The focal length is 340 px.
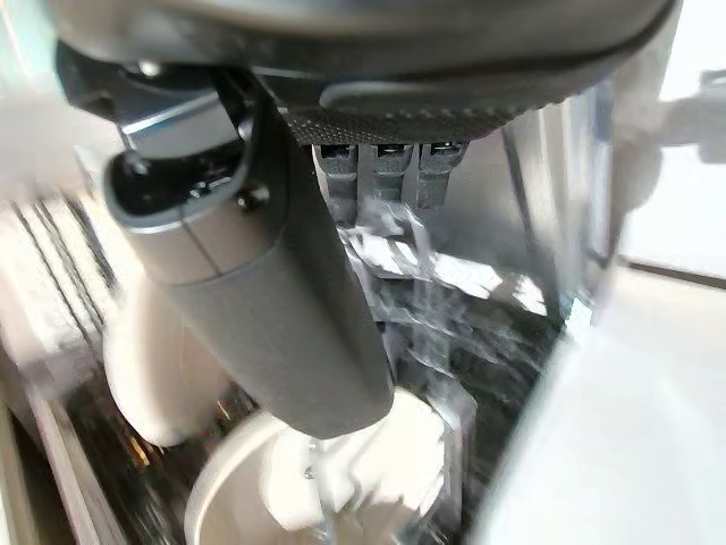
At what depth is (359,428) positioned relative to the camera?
0.09 meters

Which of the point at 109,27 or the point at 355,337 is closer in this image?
the point at 109,27

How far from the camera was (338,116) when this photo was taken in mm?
62

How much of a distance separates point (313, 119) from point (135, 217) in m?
0.03

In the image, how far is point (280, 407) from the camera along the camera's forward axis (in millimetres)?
79

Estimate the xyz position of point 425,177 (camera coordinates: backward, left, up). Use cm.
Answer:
(-14.8, -2.7, 4.6)

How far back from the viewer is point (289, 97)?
53 mm

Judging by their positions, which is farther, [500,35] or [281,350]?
[281,350]

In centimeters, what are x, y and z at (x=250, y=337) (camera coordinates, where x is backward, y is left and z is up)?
(-6.2, 2.0, -1.0)

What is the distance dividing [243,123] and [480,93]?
3.7 cm

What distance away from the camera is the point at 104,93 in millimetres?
45

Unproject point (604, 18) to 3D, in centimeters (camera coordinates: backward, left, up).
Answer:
(-4.5, -3.2, 3.5)

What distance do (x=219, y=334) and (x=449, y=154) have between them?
0.343ft

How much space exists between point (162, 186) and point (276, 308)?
0.98 inches

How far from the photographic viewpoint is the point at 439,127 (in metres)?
0.07

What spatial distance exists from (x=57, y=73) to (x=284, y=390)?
0.06m

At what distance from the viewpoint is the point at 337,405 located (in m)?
0.08

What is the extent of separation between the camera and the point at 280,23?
0.134 ft

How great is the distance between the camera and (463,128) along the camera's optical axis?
70 millimetres

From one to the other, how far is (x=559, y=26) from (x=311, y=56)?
32 mm

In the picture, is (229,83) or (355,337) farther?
(355,337)
